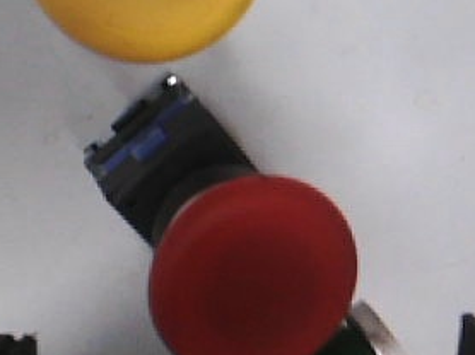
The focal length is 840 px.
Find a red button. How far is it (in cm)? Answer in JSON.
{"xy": [252, 284], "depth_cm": 14.5}
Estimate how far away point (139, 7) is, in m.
0.12
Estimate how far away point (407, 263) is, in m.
0.24
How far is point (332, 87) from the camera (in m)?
0.22
